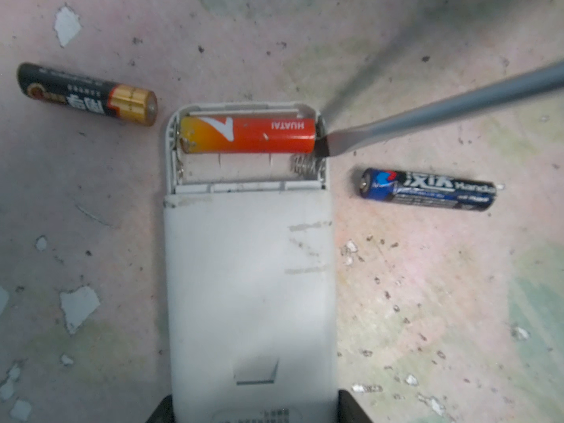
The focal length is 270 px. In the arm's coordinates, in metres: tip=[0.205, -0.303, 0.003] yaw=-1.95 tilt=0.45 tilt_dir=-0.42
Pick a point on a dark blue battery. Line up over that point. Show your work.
Dark blue battery: pixel (427, 188)
Where the gripper would land: (251, 404)
Error right in the image ≈ 0.057 m
Error up in the image ≈ 0.069 m
Image right, in the arm's axes = (cos(yaw), sin(yaw)) = (cos(-1.95), sin(-1.95)) = (-0.370, -0.929)
Image up, in the arm's axes = (-sin(yaw), cos(yaw)) = (0.929, -0.370)
Move = error right × image right + error up × image up = 0.057 × (-0.370, -0.929) + 0.069 × (0.929, -0.370) = (0.043, -0.078) m
New position = tip + move = (0.205, -0.303) + (0.043, -0.078) = (0.248, -0.381) m
Length of the move = √(0.043² + (-0.078)²) = 0.089 m
Lined up before moving (within 0.02 m)? 0.089 ≥ 0.02, so no
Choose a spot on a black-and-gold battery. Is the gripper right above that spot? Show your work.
Black-and-gold battery: pixel (86, 93)
Where the gripper would land: (251, 404)
Error right in the image ≈ -0.053 m
Error up in the image ≈ 0.098 m
Image right, in the arm's axes = (cos(yaw), sin(yaw)) = (cos(-1.95), sin(-1.95)) = (-0.370, -0.929)
Image up, in the arm's axes = (-sin(yaw), cos(yaw)) = (0.929, -0.370)
Move = error right × image right + error up × image up = -0.053 × (-0.370, -0.929) + 0.098 × (0.929, -0.370) = (0.111, 0.013) m
New position = tip + move = (0.205, -0.303) + (0.111, 0.013) = (0.316, -0.290) m
Length of the move = √(0.111² + 0.013²) = 0.112 m
Lined up (within 0.02 m)? 0.112 ≥ 0.02, so no
